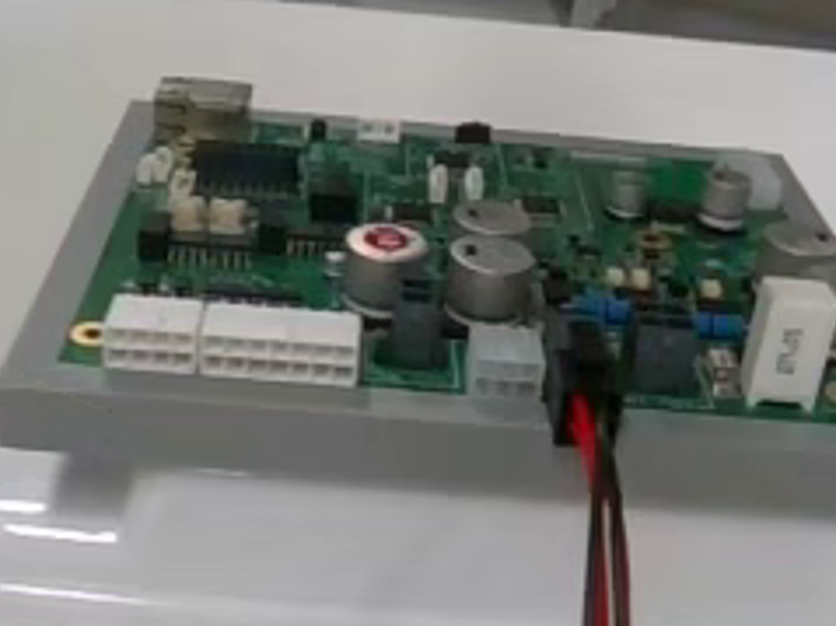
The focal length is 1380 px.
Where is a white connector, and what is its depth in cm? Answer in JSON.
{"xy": [232, 340], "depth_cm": 27.3}
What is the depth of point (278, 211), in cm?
34.6
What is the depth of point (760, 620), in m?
0.288
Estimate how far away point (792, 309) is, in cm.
27.4
